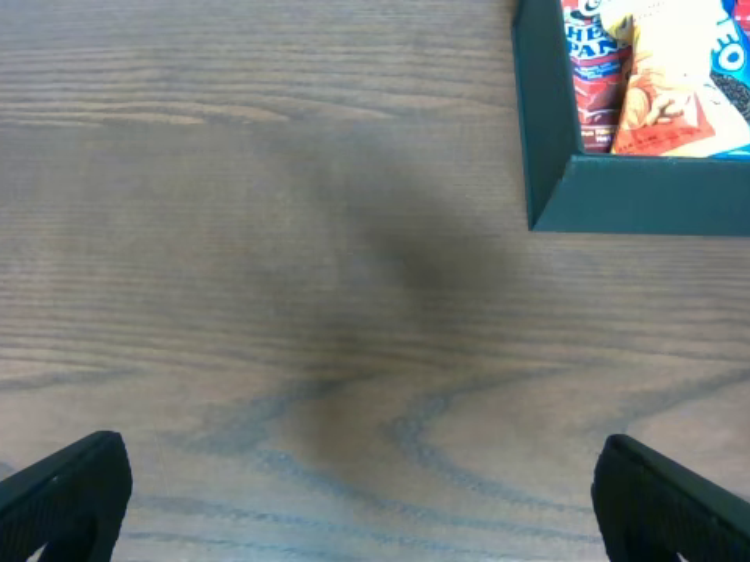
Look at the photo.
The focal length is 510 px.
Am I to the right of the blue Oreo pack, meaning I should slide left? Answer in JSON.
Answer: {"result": false}
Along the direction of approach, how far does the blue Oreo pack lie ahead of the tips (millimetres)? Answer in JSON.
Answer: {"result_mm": 226}
